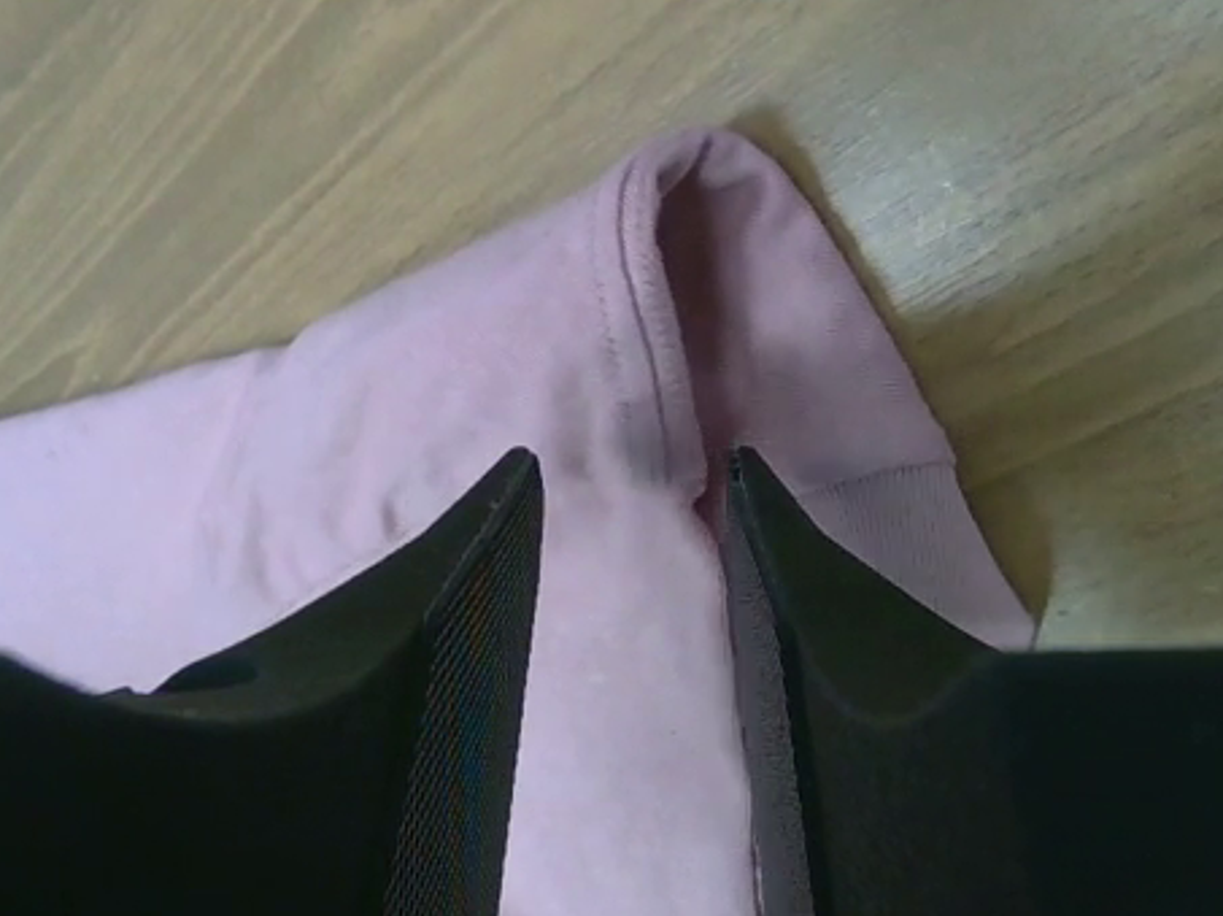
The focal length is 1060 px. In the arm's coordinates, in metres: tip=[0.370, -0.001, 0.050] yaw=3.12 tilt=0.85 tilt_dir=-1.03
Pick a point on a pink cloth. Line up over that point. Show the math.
Pink cloth: at (665, 301)
Where the gripper would land: (674, 450)
Offset right in the picture ≈ 0.001 m
Offset up in the picture ≈ 0.022 m
Picture right, in the arm's axes = (cos(yaw), sin(yaw)) = (cos(3.12), sin(3.12)) = (-1.000, 0.022)
Picture up, in the arm's axes = (-sin(yaw), cos(yaw)) = (-0.022, -1.000)
Move = offset right × picture right + offset up × picture up = 0.001 × (-1.000, 0.022) + 0.022 × (-0.022, -1.000) = (-0.001, -0.022) m
Target = tip + move = (0.370, -0.001) + (-0.001, -0.022) = (0.369, -0.023) m
Length of the move = √((-0.001)² + (-0.022)²) = 0.022 m
Lined up before moving (within 0.02 m)? 0.022 ≥ 0.02, so no
